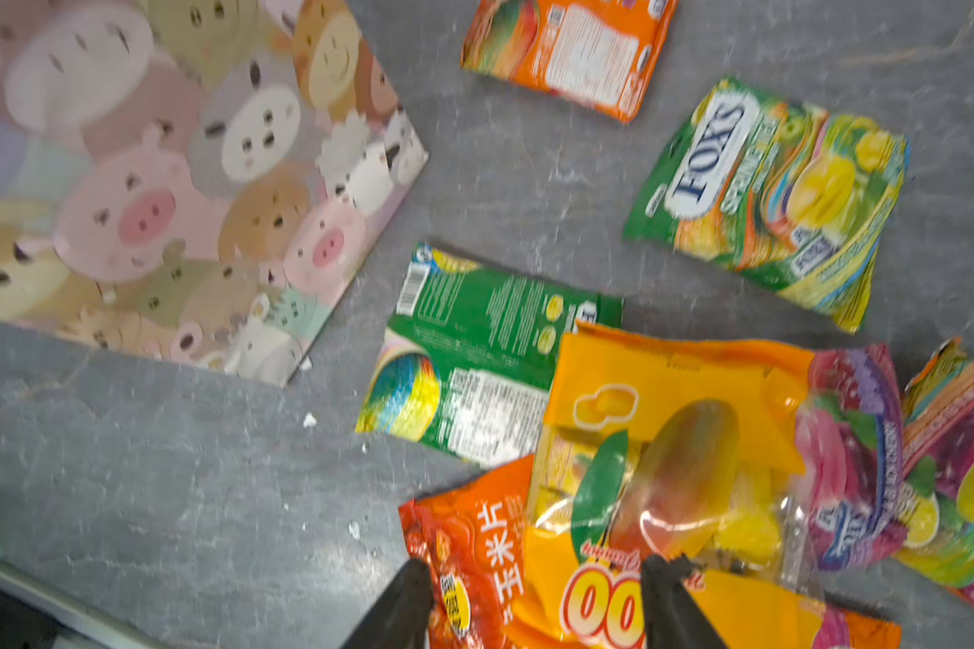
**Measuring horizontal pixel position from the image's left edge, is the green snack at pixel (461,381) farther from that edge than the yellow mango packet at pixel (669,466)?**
no

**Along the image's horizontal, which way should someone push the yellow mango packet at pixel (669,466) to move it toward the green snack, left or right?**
left

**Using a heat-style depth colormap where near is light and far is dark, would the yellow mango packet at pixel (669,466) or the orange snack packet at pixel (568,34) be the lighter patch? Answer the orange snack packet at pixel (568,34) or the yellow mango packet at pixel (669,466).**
the yellow mango packet

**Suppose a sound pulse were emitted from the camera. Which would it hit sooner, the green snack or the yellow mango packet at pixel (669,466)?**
the yellow mango packet

